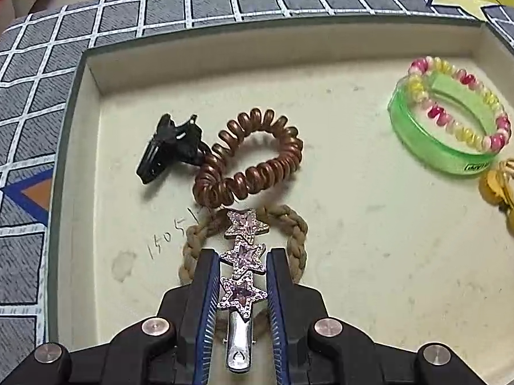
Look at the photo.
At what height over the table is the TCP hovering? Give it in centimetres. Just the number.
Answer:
1.7
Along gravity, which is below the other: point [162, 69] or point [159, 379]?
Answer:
point [162, 69]
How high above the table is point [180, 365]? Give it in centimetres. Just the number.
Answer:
6.0
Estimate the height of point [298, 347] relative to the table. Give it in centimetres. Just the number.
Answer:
5.8
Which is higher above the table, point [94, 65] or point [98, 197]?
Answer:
point [94, 65]
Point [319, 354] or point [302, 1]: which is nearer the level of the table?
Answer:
point [302, 1]
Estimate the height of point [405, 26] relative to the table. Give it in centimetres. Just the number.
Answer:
2.9
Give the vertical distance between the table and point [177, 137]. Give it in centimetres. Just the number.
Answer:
2.3
